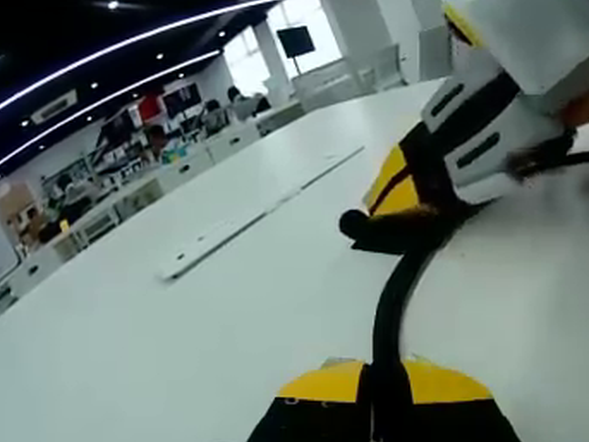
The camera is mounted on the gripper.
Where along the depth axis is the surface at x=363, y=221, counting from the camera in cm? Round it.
23 centimetres
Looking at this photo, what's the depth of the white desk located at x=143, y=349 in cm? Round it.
23 centimetres
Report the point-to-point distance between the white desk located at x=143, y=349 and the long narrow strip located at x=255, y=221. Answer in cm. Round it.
19 centimetres
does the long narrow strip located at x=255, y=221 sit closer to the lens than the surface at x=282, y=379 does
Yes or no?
No
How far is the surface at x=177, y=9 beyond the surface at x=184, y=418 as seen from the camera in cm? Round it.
413 centimetres
